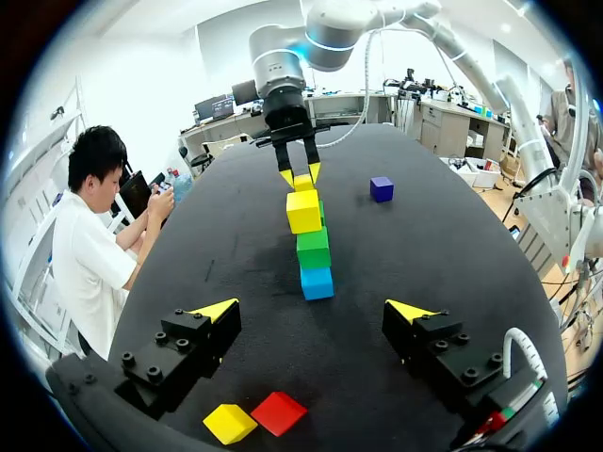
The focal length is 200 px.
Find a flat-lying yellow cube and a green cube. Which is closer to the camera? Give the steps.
Flat-lying yellow cube: at (302, 183), depth ~ 21.4 cm
Green cube: at (313, 251), depth ~ 18.5 cm
Comparison: 18.5 < 21.4
Closer: green cube
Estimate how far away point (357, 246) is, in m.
0.253
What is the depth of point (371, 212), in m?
0.299
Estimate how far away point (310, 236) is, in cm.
19.3
